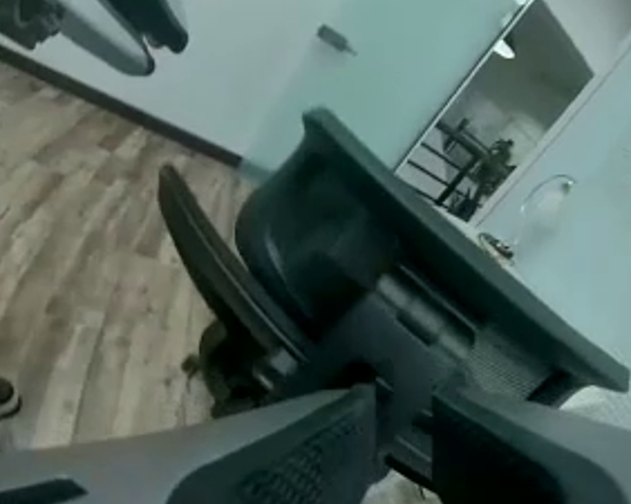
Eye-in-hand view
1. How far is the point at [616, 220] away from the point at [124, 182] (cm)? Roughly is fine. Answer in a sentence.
The real-world distance between the point at [616, 220] and the point at [124, 182] is approximately 201 cm.
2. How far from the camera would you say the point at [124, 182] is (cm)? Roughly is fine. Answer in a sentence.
The distance from the camera to the point at [124, 182] is 154 cm.
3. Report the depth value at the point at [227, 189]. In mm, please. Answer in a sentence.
Along the camera's viewing axis, the point at [227, 189] is 1960 mm out.
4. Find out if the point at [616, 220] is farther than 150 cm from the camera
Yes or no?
no
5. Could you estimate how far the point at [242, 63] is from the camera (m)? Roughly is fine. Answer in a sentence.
The point at [242, 63] has a depth from the camera of 1.73 m.
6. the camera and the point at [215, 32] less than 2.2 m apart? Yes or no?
yes
